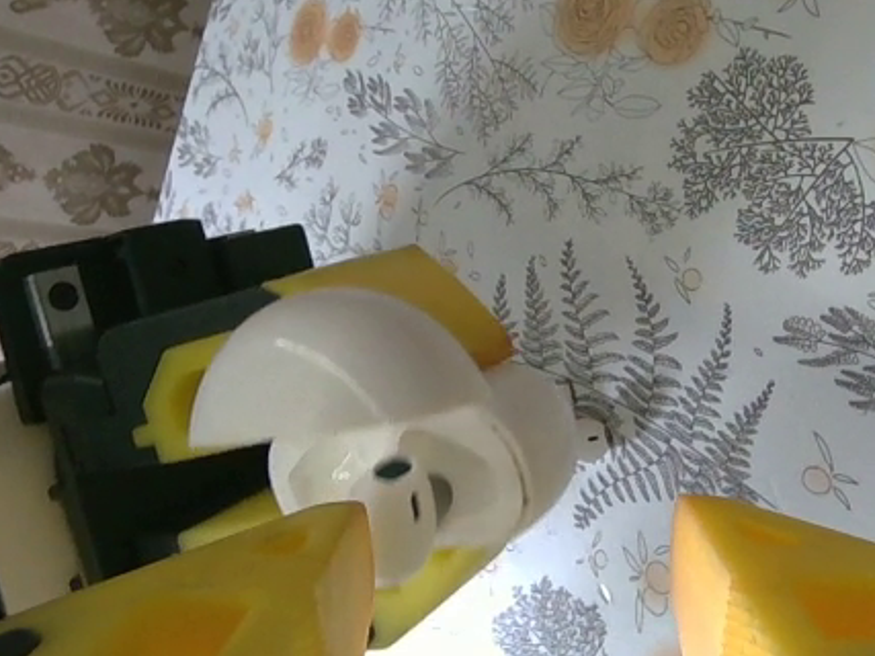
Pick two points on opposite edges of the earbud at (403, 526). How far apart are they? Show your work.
Actual size ≈ 1.5 cm
Edges: (384, 457), (416, 572)
Size in pixels = sqrt((416 - 384)^2 + (572 - 457)^2) = 119 px
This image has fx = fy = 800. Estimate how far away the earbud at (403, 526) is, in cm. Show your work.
Distance = focal length * actual size / size in pixels = 800 * 1.5 / 119 = 10.1 cm
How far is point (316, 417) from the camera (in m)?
0.101
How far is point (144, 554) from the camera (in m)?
0.150
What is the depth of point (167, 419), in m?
0.138
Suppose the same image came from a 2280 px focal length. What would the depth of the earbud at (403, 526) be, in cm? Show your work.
Distance = focal length * actual size / size in pixels = 2280 * 1.5 / 119 = 28.7 cm
